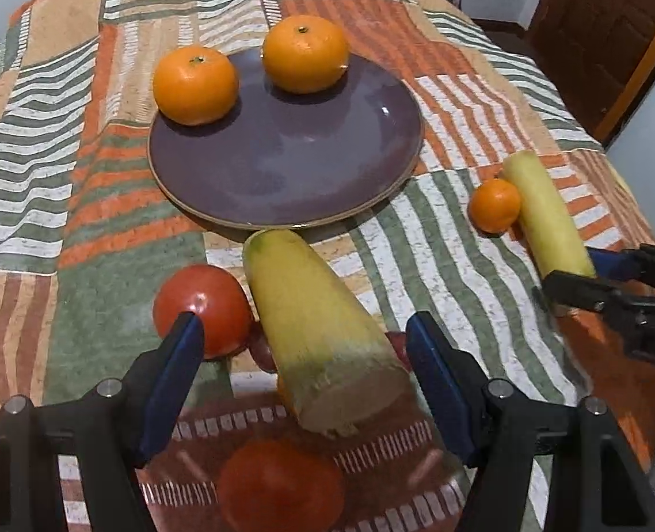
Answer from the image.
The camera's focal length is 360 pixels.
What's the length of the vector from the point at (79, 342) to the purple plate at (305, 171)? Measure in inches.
6.8 inches

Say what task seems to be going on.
The grippers seem to be picking up the pale yellow-green pieces from the table, perhaps to move them to the plate.

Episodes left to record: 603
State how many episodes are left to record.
There are 603 episodes left to record.

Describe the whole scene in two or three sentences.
A table covered with a patterned, striped cloth in orange, green, white and brown holds a dark purple plate with two orange fruits on it. Around the plate are more round red and orange items and two pale yellow-green, roughly cylindrical pieces that look like vegetables. Black gripper fingers with dark blue pads reach in from the bottom, and another dark gripper is at the right edge.

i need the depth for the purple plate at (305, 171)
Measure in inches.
8.6 inches

